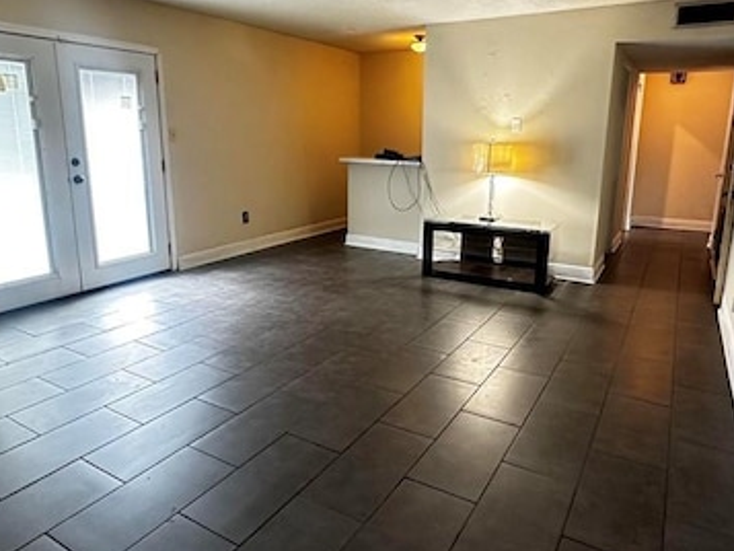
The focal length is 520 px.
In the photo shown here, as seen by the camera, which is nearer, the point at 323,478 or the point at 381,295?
the point at 323,478

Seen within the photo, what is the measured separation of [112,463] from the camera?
224 cm

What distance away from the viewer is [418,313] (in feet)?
13.2

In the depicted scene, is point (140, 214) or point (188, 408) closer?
point (188, 408)

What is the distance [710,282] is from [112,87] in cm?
568

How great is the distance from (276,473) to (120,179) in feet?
11.5

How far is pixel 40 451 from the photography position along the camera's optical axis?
2.32 meters

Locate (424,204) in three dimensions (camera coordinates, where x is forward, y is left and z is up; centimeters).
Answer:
(574, -64, 81)

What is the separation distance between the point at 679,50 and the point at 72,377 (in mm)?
5473

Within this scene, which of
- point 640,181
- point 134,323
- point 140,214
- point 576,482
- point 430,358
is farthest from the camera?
point 640,181

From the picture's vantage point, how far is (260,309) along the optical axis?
4117 mm

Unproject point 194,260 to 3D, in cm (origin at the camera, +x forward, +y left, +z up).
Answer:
(541, 178, 18)

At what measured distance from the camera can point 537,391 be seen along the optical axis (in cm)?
282

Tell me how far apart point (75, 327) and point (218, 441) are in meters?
1.97

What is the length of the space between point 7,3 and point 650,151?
25.1 ft

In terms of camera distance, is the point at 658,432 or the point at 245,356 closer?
the point at 658,432

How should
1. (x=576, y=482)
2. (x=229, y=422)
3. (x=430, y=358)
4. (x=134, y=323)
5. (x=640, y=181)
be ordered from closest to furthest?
(x=576, y=482), (x=229, y=422), (x=430, y=358), (x=134, y=323), (x=640, y=181)

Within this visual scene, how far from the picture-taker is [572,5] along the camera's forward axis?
428cm

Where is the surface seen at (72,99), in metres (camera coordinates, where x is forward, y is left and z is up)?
(4.10, 2.34, 1.42)

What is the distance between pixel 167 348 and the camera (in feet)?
11.1

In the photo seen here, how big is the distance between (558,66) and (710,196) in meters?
4.03

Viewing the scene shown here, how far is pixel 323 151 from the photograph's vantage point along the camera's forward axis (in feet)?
22.6

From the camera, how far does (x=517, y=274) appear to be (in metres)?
5.02
